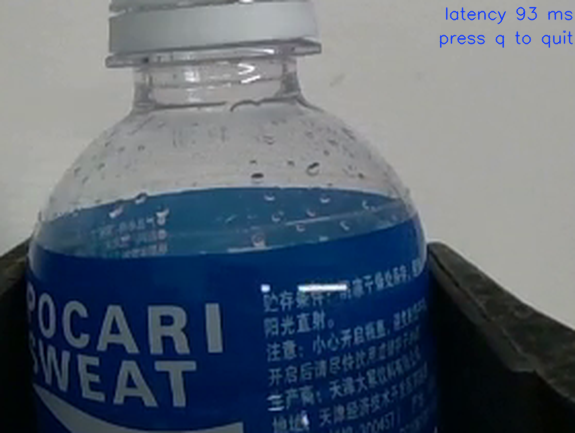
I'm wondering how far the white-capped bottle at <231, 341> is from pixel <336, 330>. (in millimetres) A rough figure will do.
13
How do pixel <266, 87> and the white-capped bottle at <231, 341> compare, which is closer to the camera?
white-capped bottle at <231, 341>
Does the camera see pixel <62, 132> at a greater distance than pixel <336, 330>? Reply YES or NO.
YES
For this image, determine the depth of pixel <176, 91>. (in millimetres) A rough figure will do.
114
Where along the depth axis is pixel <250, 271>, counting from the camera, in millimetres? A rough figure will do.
94
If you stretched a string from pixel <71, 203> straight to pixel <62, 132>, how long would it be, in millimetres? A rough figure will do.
186
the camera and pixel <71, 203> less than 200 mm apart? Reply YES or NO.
YES
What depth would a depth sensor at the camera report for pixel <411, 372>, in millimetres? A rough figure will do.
108
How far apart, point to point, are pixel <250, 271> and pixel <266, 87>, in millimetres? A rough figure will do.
33
